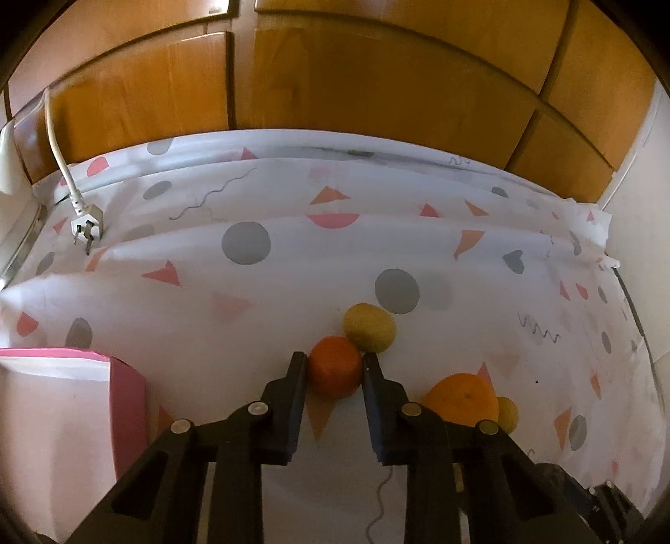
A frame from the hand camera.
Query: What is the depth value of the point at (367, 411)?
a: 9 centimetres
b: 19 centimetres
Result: a
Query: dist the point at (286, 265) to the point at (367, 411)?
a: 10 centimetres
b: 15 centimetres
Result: a
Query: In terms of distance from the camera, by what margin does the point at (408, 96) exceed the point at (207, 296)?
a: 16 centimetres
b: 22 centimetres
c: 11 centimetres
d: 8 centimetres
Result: d
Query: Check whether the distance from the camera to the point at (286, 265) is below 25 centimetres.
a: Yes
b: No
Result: a
